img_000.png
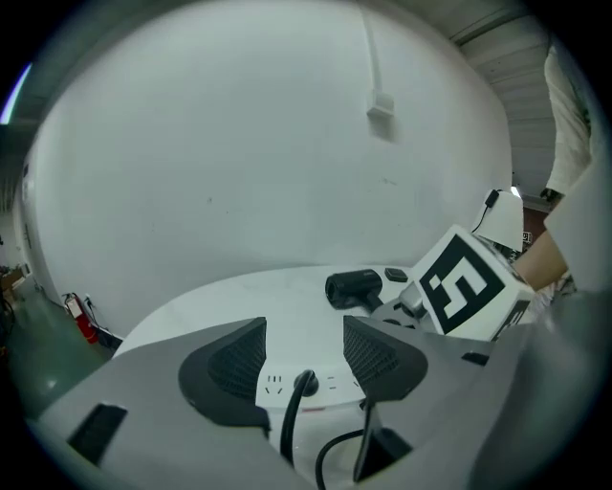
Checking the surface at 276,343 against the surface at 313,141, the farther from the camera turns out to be the surface at 313,141.
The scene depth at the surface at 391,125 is 38 cm.
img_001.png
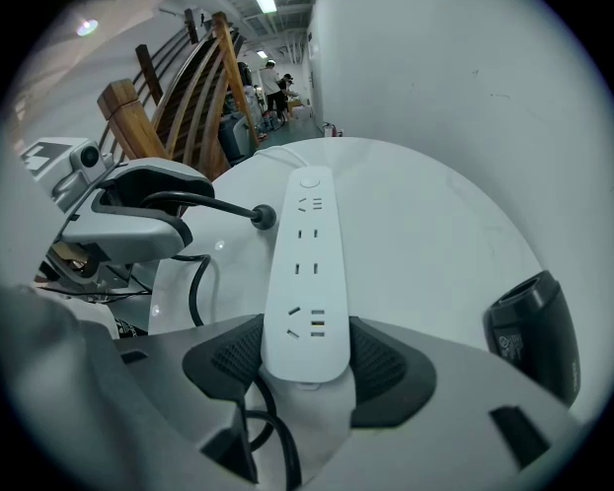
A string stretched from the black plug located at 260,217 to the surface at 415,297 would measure 17 cm.
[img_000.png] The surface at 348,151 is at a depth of 40 cm.
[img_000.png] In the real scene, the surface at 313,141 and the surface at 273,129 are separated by 12 cm, point to point.
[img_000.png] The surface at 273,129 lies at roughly 35 cm from the camera.
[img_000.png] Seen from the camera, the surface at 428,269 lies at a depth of 9 cm.
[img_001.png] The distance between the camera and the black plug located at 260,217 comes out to 15 cm.
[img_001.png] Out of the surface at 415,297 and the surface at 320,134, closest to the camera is the surface at 415,297.
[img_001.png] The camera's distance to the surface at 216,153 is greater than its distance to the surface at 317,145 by 111 cm.
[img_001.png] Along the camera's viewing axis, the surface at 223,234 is 17 cm out.
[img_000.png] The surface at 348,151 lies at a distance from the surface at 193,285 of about 71 cm.
